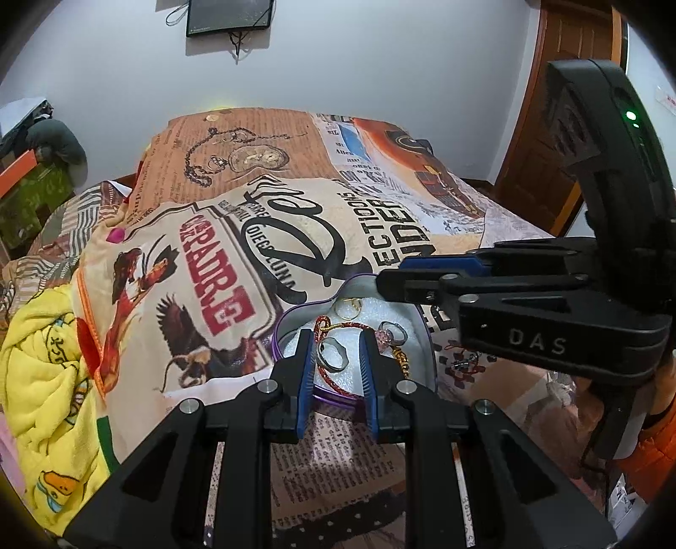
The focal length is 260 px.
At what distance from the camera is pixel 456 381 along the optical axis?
17.1cm

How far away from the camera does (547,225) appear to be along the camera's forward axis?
1444mm

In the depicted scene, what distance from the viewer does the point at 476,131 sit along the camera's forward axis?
1.57 metres

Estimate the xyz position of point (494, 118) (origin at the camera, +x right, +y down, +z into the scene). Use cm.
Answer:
(121.9, -121.3, 151.0)

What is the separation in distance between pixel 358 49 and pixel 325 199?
1311 millimetres

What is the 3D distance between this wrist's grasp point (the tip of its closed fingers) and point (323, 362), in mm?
22

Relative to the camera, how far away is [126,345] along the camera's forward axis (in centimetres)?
17.2

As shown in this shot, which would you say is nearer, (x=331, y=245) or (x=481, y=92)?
(x=331, y=245)

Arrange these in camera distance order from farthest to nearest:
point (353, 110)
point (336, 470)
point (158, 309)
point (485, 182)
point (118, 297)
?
1. point (485, 182)
2. point (353, 110)
3. point (118, 297)
4. point (158, 309)
5. point (336, 470)

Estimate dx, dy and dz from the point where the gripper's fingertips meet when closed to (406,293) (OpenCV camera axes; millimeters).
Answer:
(35, -24, 0)

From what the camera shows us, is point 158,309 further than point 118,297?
No

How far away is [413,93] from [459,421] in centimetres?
170.4

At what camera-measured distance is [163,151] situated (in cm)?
40.0

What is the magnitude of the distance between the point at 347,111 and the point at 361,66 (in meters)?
0.29

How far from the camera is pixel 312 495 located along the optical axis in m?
0.10

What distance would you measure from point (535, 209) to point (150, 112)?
8.478 ft

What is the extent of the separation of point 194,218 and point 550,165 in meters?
2.12

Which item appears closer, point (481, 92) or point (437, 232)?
point (437, 232)

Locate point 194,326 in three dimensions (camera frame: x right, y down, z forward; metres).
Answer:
(-0.107, 0.040, 0.169)

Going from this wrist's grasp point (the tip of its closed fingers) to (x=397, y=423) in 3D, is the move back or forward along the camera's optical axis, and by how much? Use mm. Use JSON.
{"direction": "back", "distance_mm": 64}

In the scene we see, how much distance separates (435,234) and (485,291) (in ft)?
0.66

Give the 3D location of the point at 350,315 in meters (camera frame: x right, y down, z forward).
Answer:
(0.008, 0.029, 0.174)

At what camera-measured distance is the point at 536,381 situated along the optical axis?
0.17 metres

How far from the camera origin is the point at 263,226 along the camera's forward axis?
0.24 metres

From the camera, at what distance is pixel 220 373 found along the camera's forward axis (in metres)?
0.15

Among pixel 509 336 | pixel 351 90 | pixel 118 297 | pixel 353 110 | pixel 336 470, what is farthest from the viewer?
pixel 353 110

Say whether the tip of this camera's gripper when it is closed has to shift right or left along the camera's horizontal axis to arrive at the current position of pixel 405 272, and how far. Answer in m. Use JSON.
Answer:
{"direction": "right", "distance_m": 0.035}
